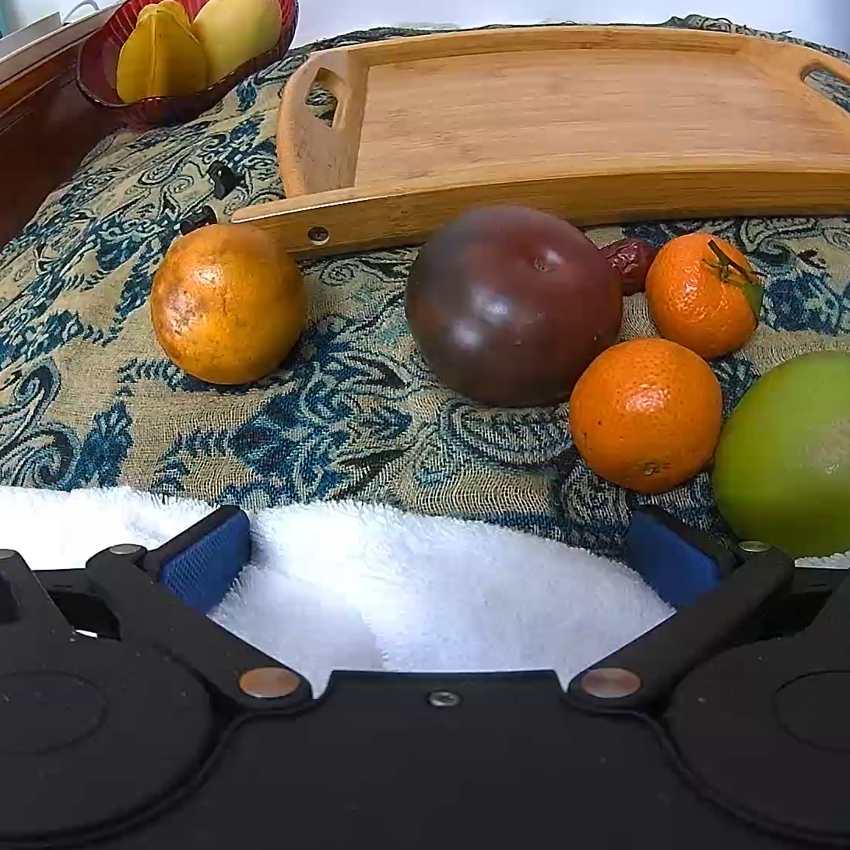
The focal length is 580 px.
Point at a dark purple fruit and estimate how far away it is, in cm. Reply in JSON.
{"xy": [513, 299], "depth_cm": 15.3}
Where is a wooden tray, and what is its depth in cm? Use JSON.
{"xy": [577, 124], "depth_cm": 28.0}
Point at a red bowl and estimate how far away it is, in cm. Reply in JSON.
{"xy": [97, 53], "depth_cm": 42.5}
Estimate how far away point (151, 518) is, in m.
0.140
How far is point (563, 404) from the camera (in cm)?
16.8
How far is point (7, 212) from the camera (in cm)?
37.8
